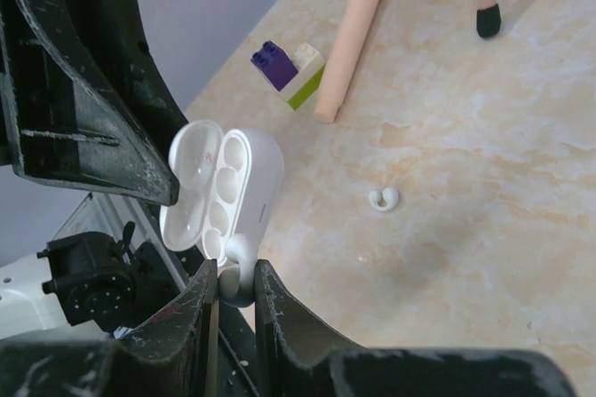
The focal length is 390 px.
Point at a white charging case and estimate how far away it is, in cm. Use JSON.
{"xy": [226, 166], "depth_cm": 16.3}
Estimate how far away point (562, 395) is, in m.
0.03
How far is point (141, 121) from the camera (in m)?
0.19
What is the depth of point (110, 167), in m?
0.17
